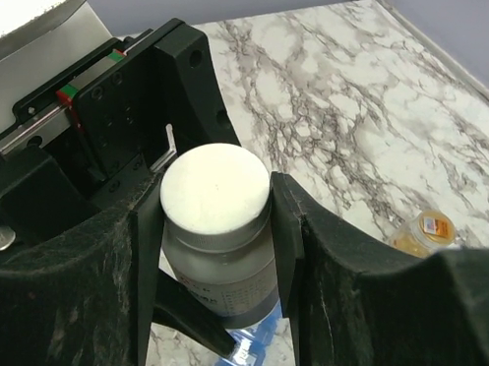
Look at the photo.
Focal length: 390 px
Operator: What's the straight-line gap from fingertip to the white cap located at column 215, row 186 (cm)?
Robot: The white cap located at column 215, row 186 is 1.5 cm away.
Operator: how far the bottle located at column 217, row 244 from gripper fingers
Give it in cm.
Robot: 2.9 cm.
